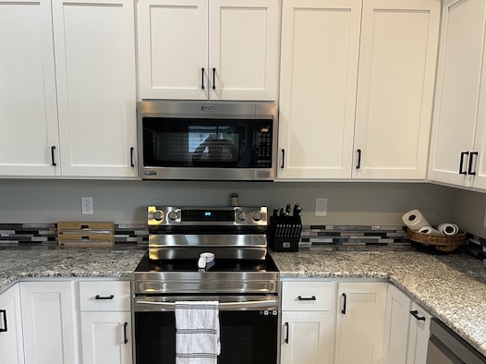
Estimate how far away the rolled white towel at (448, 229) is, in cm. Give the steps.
Edges: (437, 229), (459, 229)
Physical size: about 12.8 cm
Size in pixels = 459 - 437 = 22 px
Focal length: about 440 px
Distance from the camera = focal length * physical size / size in pixels = 440 * 12.8 / 22 = 256.0 cm
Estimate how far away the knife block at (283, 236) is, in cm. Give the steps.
Edges: (285, 217), (285, 252)
Physical size: about 21.0 cm
Size in pixels = 252 - 217 = 35 px
Distance from the camera = focal length * physical size / size in pixels = 440 * 21.0 / 35 = 264.0 cm
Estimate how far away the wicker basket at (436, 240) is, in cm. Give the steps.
Edges: (408, 237), (467, 239)
Physical size: about 34.1 cm
Size in pixels = sqrt((467 - 408)^2 + (239 - 237)^2) = 59 px
Distance from the camera = focal length * physical size / size in pixels = 440 * 34.1 / 59 = 254.3 cm
